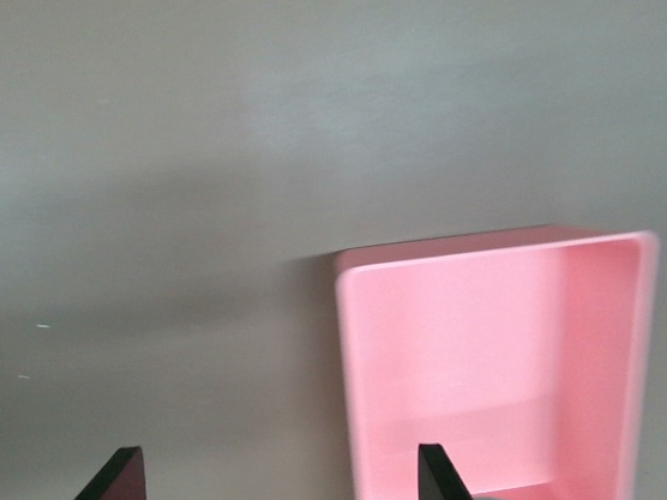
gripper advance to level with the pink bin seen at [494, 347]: 30.8 cm
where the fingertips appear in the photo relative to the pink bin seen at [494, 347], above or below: below
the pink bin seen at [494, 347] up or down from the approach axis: down
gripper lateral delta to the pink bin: right: 20.2 cm
